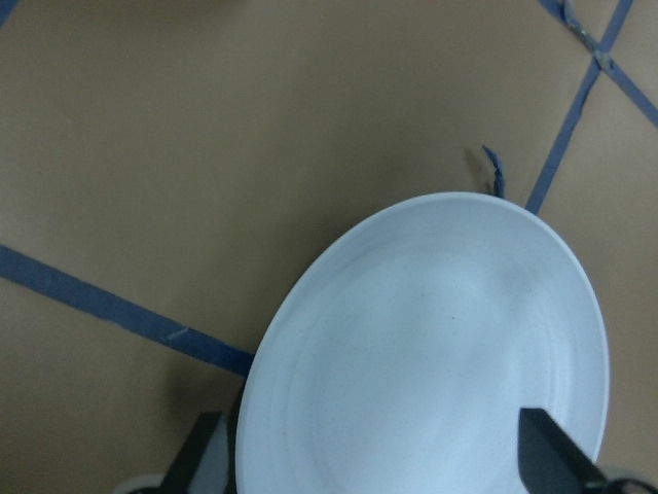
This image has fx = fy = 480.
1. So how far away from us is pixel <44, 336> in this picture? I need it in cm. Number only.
19.8
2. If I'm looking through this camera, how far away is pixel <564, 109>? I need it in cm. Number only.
28.5
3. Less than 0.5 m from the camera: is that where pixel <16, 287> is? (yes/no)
yes
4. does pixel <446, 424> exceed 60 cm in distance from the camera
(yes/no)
no
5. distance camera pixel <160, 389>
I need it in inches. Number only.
8.5
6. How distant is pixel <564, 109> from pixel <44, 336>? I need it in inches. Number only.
11.7
